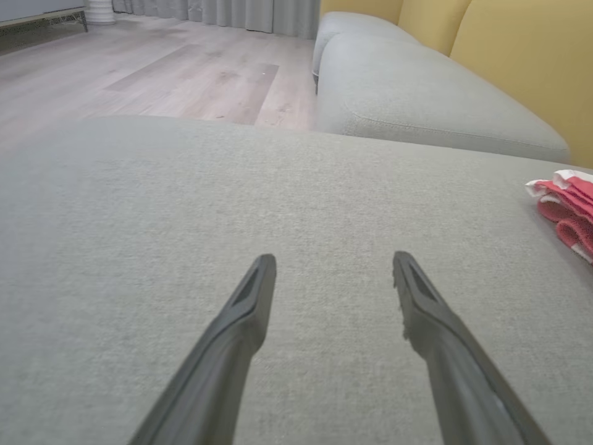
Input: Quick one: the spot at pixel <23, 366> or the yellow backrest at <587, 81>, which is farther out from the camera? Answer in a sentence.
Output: From the camera's viewpoint, the farther of the yellow backrest at <587, 81> and the spot at pixel <23, 366> is the yellow backrest at <587, 81>.
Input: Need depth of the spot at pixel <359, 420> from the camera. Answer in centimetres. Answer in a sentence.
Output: The camera is separated from the spot at pixel <359, 420> by 13.9 cm.
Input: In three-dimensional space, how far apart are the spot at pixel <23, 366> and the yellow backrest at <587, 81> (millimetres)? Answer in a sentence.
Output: The distance from the spot at pixel <23, 366> to the yellow backrest at <587, 81> is 1044 mm.
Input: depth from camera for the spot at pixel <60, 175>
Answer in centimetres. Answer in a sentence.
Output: From the viewpoint of this photo, the spot at pixel <60, 175> is 29.0 cm away.
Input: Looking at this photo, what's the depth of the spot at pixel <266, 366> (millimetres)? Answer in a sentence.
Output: The spot at pixel <266, 366> is at a depth of 157 mm.
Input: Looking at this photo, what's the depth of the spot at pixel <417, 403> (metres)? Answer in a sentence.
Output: The z-distance from the camera to the spot at pixel <417, 403> is 0.144 m.
